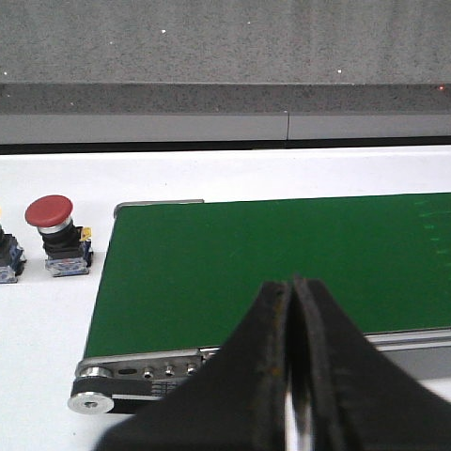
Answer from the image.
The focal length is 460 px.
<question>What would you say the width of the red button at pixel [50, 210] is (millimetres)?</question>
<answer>38 mm</answer>
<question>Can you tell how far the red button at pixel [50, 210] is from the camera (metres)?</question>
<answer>0.401 m</answer>
